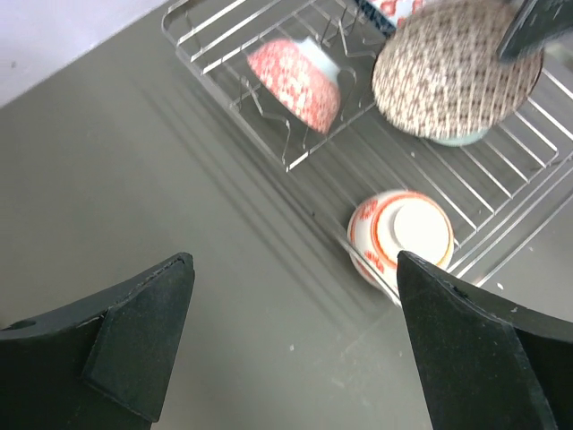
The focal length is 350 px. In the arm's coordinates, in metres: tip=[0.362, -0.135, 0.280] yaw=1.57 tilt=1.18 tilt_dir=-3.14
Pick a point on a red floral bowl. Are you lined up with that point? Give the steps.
Red floral bowl: pixel (295, 81)
Spot straight below the gripper: (297, 303)
Offset right in the picture ≈ 0.000 m
Offset up in the picture ≈ 0.196 m
Picture right, in the arm's axes = (cos(yaw), sin(yaw)) = (cos(1.57), sin(1.57)) = (0.001, 1.000)
Picture up, in the arm's axes = (-sin(yaw), cos(yaw)) = (-1.000, 0.001)
Move = offset right × picture right + offset up × picture up = 0.000 × (0.001, 1.000) + 0.196 × (-1.000, 0.001) = (-0.196, 0.000) m
New position = tip + move = (0.362, -0.135) + (-0.196, 0.000) = (0.166, -0.135) m
Distance to move = √((-0.196)² + 0.000²) = 0.196 m
Lined up (within 0.02 m)? 0.196 ≥ 0.02, so no
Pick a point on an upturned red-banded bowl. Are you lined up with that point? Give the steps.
Upturned red-banded bowl: pixel (403, 233)
Spot straight below the gripper: (297, 303)
Offset right in the picture ≈ 0.101 m
Offset up in the picture ≈ 0.059 m
Picture right, in the arm's axes = (cos(yaw), sin(yaw)) = (cos(1.57), sin(1.57)) = (0.001, 1.000)
Picture up, in the arm's axes = (-sin(yaw), cos(yaw)) = (-1.000, 0.001)
Move = offset right × picture right + offset up × picture up = 0.101 × (0.001, 1.000) + 0.059 × (-1.000, 0.001) = (-0.059, 0.101) m
New position = tip + move = (0.362, -0.135) + (-0.059, 0.101) = (0.303, -0.034) m
Distance to move = √((-0.059)² + 0.101²) = 0.117 m
Lined up (within 0.02 m)? 0.117 ≥ 0.02, so no
